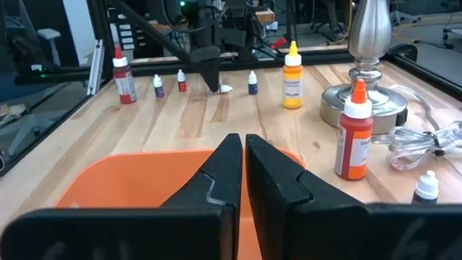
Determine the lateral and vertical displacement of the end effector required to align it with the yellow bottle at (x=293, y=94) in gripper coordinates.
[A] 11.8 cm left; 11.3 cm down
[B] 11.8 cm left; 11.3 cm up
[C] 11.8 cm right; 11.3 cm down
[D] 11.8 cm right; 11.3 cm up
C

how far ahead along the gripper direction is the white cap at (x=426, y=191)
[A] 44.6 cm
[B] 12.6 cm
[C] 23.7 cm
B

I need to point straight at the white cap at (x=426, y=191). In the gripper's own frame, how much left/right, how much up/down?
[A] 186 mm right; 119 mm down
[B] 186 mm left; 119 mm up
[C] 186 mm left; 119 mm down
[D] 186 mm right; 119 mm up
A

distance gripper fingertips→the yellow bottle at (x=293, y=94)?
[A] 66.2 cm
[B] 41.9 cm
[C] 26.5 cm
B

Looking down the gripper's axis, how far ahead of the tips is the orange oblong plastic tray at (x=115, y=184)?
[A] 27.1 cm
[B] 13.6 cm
B

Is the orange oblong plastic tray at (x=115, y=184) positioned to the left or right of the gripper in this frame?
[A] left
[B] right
A

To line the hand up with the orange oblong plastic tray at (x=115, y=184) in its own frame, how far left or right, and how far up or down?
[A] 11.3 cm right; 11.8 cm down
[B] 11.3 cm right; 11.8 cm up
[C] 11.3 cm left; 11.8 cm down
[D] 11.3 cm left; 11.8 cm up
C

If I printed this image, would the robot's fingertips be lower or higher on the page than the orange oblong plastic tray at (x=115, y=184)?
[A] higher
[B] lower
A

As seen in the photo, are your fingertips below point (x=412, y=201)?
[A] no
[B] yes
A

